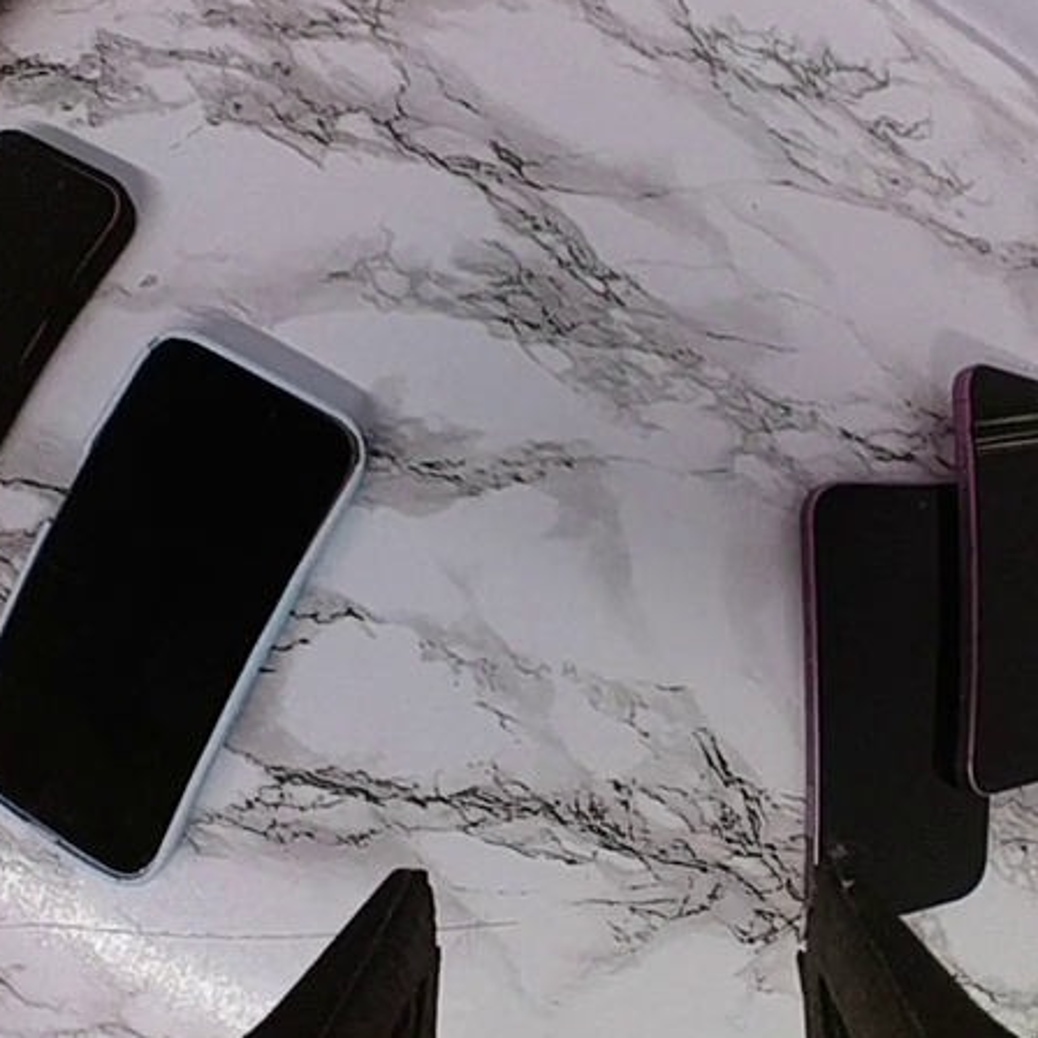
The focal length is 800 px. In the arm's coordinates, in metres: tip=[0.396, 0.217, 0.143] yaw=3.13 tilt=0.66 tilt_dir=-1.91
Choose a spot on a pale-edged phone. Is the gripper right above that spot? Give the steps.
Pale-edged phone: at (156, 603)
Spot straight below the gripper: (508, 762)
Gap right in the image: about -0.098 m
Gap up in the image: about 0.042 m
Image right, in the arm's axes = (cos(yaw), sin(yaw)) = (cos(3.13), sin(3.13)) = (-1.000, 0.012)
Image up, in the arm's axes = (-sin(yaw), cos(yaw)) = (-0.012, -1.000)
Move = gap right * image right + gap up * image up = -0.098 * (-1.000, 0.012) + 0.042 * (-0.012, -1.000) = (0.097, -0.043) m
Goal = tip + move = (0.396, 0.217) + (0.097, -0.043) = (0.493, 0.174) m
Length of the move = sqrt(0.097^2 + (-0.043)^2) = 0.106 m
Lined up (within 0.02 m)? 0.106 >= 0.02, so no
